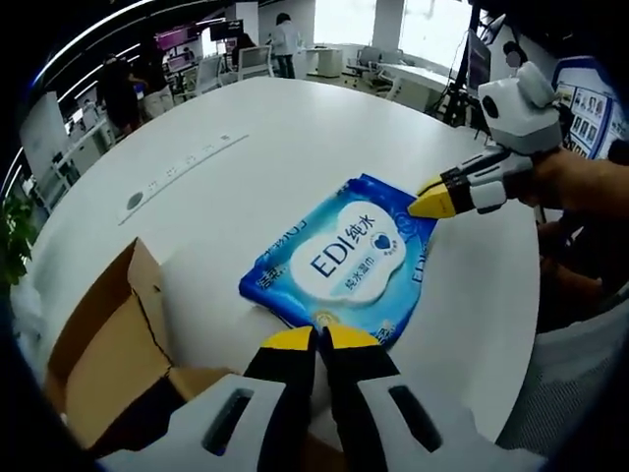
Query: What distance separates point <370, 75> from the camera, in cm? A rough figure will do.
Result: 321 centimetres.
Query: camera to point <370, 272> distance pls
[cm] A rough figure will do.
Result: 16 centimetres.
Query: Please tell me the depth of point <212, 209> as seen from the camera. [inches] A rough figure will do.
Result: 9 inches.
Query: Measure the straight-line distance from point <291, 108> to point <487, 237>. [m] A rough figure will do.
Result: 0.48 metres.
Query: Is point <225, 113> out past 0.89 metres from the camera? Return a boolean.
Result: False
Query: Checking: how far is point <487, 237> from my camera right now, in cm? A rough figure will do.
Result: 22 centimetres.
